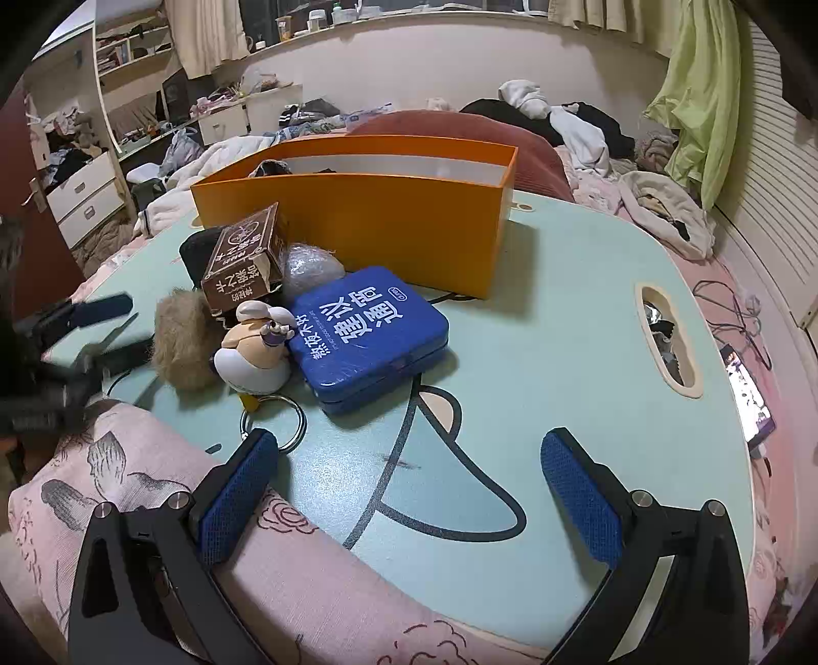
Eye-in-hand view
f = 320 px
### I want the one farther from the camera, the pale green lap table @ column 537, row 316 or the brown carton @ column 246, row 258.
It would be the pale green lap table.

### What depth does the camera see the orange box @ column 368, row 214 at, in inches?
Around 6.1 in.

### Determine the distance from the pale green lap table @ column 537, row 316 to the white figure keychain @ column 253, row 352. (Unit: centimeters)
Roughly 14.3 cm in a straight line.

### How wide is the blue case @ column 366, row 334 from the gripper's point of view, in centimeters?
roughly 6.2 cm

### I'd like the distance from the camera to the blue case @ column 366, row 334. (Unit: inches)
Roughly 5.0 in.

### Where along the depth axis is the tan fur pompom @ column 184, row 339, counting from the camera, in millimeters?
Roughly 119 mm from the viewpoint.

